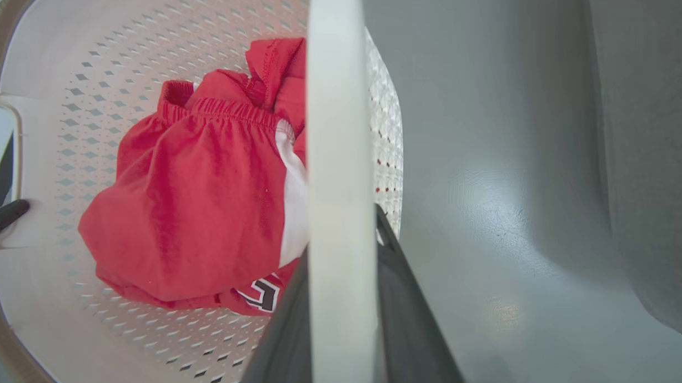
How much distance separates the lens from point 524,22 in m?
0.160

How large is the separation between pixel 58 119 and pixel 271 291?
19.3 cm

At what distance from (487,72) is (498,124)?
0.034 m

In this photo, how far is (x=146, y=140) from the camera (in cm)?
18.8

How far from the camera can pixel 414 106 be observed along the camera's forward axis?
184 millimetres

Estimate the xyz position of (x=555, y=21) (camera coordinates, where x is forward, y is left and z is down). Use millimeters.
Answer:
(156, -130, -103)

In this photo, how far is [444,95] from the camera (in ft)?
0.580

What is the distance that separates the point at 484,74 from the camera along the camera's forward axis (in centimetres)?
16.8

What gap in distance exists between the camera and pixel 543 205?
0.160m

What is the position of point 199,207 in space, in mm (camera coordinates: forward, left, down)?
(139, 72, 8)

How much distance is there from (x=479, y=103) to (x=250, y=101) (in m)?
0.141

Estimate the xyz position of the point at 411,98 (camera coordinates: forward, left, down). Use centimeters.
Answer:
(18.4, -4.9, -6.4)

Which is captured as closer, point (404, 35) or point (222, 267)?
point (222, 267)

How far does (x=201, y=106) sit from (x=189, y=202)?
5.3 centimetres

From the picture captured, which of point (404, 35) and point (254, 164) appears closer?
point (254, 164)

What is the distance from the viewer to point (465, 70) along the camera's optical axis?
17.2 cm

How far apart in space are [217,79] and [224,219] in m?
0.083

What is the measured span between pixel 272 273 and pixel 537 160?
16.7 cm

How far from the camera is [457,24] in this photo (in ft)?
0.567

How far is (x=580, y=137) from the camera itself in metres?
0.157
